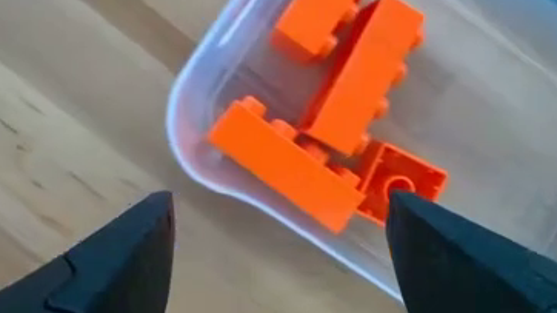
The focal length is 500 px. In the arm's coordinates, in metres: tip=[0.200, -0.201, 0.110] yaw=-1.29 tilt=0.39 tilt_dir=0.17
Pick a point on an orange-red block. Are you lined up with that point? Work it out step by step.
Orange-red block: pixel (285, 162)
Going straight down, the gripper lands at: (254, 180)
Gap right in the image ≈ 0.012 m
Gap up in the image ≈ 0.007 m
Image right, in the arm's axes = (cos(yaw), sin(yaw)) = (cos(-1.29), sin(-1.29)) = (0.277, -0.961)
Image up, in the arm's axes = (-sin(yaw), cos(yaw)) = (0.961, 0.277)
Move = gap right * image right + gap up * image up = 0.012 * (0.277, -0.961) + 0.007 * (0.961, 0.277) = (0.010, -0.010) m
Target = tip + move = (0.200, -0.201) + (0.010, -0.010) = (0.210, -0.211) m
Distance to move = sqrt(0.010^2 + (-0.010)^2) = 0.014 m
Lined up (within 0.02 m)? 0.014 < 0.02, so yes
